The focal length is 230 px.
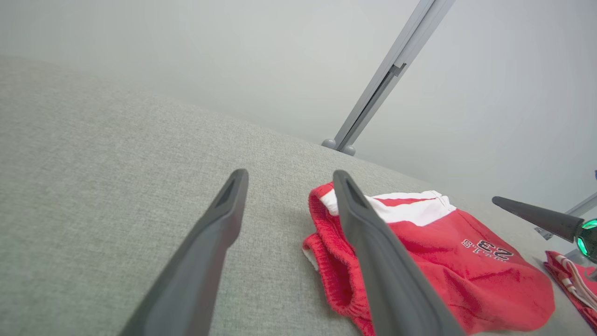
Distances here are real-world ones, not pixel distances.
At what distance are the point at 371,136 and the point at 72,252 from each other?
67.4 cm

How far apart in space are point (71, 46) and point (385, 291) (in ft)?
2.546

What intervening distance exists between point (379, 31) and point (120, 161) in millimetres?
549

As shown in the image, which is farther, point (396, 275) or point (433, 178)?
point (433, 178)

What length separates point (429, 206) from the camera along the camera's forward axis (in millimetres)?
298

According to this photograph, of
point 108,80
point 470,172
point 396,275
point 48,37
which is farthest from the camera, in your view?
point 470,172

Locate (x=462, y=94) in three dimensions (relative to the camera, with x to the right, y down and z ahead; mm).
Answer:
(447, -177, 608)

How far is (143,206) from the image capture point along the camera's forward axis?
168 mm

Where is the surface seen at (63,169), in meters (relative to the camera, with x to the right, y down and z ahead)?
(-0.180, 0.007, 0.166)

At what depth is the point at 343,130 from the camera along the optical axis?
665 mm

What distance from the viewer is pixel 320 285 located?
0.572 feet

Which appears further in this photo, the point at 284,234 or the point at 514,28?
the point at 514,28

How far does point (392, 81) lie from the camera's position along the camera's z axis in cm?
58.9

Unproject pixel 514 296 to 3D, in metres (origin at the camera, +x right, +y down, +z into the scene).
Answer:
(0.212, 0.135, 0.211)

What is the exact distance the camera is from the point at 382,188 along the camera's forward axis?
0.333 meters

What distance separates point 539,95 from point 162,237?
92.4 centimetres

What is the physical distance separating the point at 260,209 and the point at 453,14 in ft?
1.994

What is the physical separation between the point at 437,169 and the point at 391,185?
521 mm

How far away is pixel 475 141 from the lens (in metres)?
0.696

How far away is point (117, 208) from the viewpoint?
0.160 m

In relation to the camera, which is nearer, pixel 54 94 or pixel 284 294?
pixel 284 294

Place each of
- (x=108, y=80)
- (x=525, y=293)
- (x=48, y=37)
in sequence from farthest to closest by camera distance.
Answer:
(x=48, y=37) → (x=108, y=80) → (x=525, y=293)

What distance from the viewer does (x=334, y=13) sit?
48.7cm
